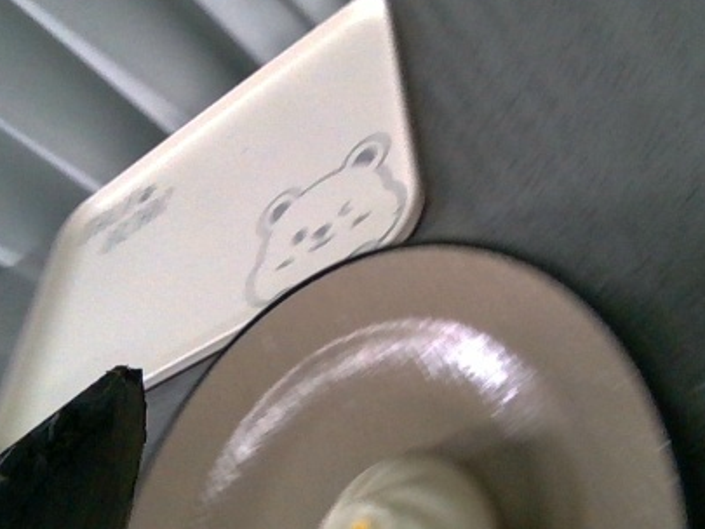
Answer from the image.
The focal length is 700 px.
Query: If you measured from the camera, would the point at (655,413) or the point at (516,162) be closer?
Result: the point at (655,413)
Query: If you measured from the camera, would the point at (213,101) or the point at (375,213) be closer?
Result: the point at (375,213)
Query: If you measured from the camera, would the point at (469,141) or the point at (618,94) be closer?
Result: the point at (618,94)
